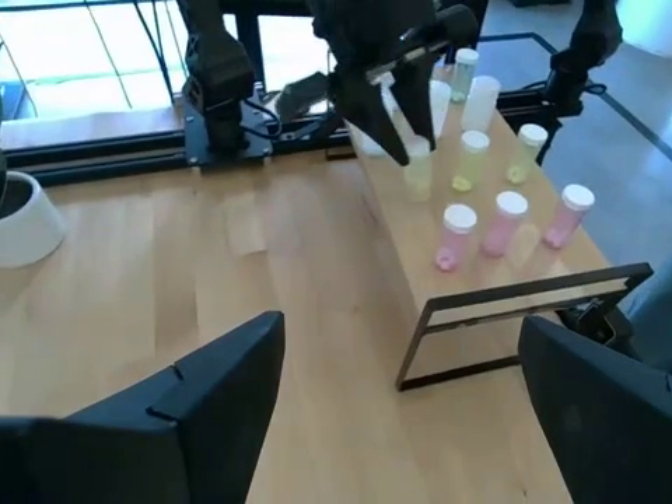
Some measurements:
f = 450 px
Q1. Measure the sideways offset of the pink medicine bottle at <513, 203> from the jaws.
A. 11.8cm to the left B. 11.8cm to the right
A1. B

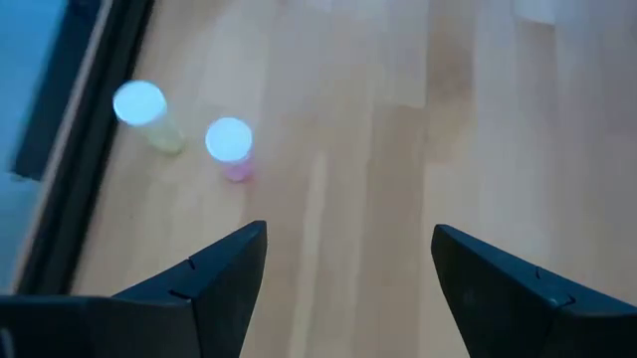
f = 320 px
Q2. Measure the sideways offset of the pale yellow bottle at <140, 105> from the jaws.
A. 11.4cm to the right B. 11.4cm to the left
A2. B

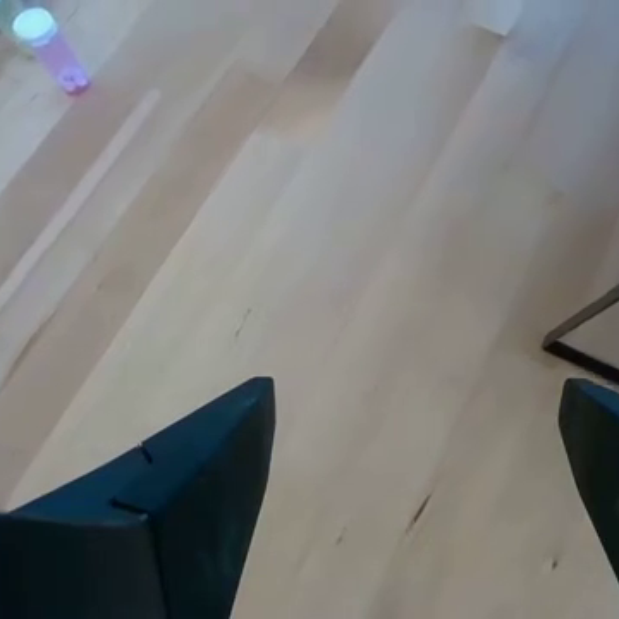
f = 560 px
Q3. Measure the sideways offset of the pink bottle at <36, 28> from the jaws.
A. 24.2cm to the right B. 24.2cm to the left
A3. B

